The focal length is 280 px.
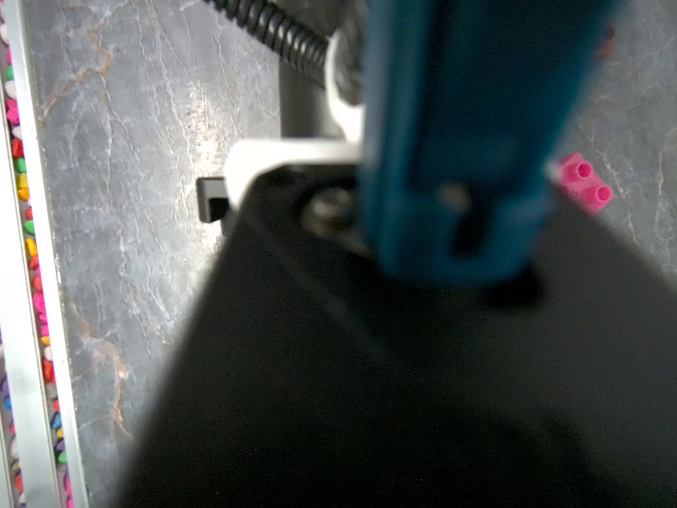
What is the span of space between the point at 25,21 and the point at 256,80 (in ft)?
0.450

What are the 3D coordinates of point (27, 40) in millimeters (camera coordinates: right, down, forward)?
(-181, -116, 163)

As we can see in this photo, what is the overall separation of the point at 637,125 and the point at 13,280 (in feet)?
1.257

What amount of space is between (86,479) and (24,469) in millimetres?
39

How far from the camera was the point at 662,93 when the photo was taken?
160mm

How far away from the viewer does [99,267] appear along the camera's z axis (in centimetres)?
17.2

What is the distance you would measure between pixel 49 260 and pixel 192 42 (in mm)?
149

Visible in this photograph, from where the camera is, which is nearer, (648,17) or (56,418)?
(648,17)

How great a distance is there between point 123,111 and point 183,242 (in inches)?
3.10

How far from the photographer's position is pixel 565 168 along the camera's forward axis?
158 millimetres

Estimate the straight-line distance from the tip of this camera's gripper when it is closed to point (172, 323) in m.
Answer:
0.129

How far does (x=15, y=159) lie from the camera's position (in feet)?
0.572

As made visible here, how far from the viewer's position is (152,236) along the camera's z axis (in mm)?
171

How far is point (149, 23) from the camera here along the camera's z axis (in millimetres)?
161

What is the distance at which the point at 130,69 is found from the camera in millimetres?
163

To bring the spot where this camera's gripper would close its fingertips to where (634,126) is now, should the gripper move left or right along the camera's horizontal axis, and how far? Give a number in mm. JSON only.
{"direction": "right", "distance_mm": 170}

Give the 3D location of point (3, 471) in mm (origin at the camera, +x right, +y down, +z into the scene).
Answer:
(-209, 126, 182)

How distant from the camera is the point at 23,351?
0.178 meters

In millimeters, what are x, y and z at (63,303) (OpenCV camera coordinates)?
(-167, 28, 174)

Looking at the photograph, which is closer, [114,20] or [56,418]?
[114,20]

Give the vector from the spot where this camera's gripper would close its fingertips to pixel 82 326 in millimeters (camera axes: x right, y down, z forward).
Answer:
(-157, -7, 79)

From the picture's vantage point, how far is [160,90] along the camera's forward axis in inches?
6.45

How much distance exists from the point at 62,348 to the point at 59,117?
0.129m

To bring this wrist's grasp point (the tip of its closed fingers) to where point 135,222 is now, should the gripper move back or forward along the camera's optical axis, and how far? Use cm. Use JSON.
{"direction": "forward", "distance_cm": 7.4}
